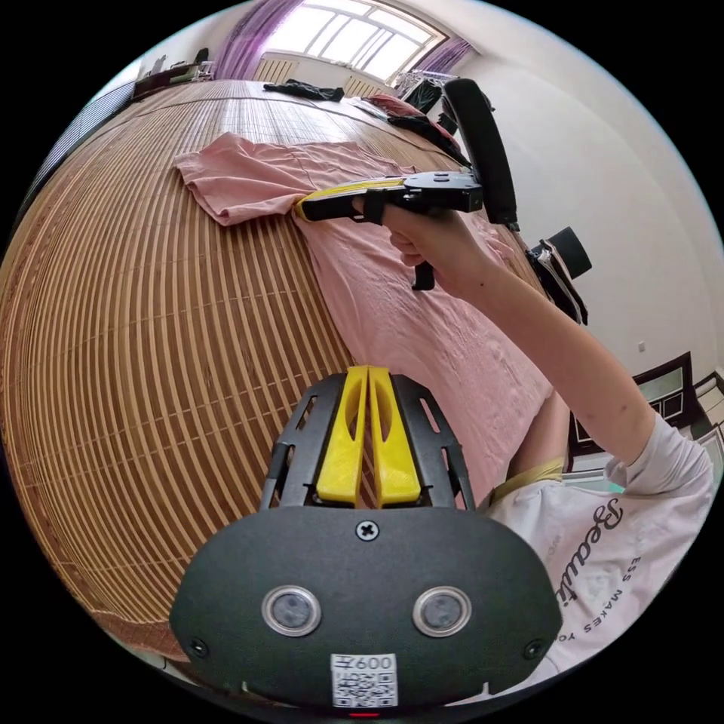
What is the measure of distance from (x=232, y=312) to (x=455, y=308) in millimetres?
350

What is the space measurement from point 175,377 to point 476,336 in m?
0.454

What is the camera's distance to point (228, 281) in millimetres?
195

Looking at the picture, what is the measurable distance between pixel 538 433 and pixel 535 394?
0.835 ft

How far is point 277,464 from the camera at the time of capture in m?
0.070

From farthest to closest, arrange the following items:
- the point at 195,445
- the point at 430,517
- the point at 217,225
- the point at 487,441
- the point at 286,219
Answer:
1. the point at 487,441
2. the point at 286,219
3. the point at 217,225
4. the point at 195,445
5. the point at 430,517

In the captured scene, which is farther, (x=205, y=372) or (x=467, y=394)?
(x=467, y=394)

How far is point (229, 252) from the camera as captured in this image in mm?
199

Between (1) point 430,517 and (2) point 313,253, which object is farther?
(2) point 313,253

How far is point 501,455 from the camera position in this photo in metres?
0.336

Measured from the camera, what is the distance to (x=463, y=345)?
1.143 ft

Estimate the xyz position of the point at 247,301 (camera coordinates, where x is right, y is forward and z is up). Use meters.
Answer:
(-0.129, 0.206, 0.074)

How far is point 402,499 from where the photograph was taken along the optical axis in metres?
0.063

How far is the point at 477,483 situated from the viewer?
0.949 ft

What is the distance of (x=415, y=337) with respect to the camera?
29.9cm

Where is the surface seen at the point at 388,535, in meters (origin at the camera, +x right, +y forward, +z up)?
(0.006, 0.045, -0.043)

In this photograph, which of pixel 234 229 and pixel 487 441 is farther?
pixel 487 441

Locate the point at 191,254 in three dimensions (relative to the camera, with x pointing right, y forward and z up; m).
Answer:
(-0.197, 0.171, 0.129)

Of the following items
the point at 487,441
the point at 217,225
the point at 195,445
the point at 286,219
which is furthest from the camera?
the point at 487,441

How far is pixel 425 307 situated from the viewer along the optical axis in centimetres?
32.5

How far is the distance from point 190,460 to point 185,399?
5.6 centimetres

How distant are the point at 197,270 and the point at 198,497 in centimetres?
22.9

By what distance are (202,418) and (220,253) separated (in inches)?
7.15
